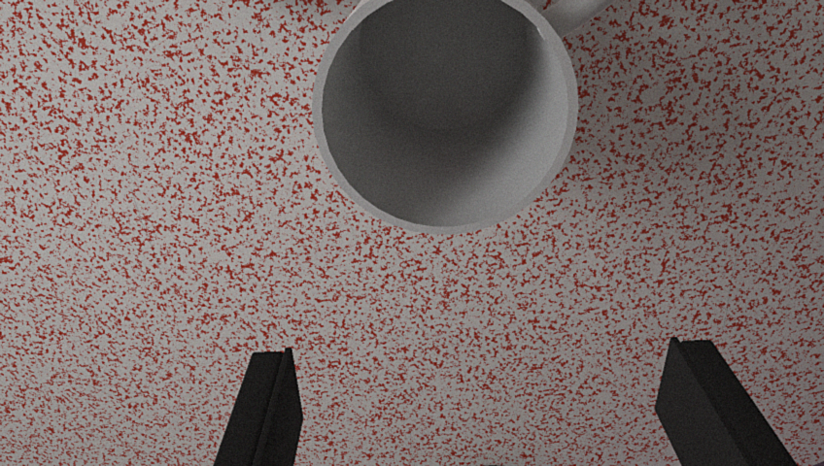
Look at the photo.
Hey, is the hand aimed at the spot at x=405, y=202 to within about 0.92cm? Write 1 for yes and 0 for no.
0
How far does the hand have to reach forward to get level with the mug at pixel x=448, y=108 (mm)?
188mm
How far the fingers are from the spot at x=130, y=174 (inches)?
10.1in
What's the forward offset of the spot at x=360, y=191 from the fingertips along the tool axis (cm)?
9.6cm
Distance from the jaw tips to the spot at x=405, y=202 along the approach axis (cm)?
10.6cm
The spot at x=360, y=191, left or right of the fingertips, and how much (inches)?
Left by 1.1in
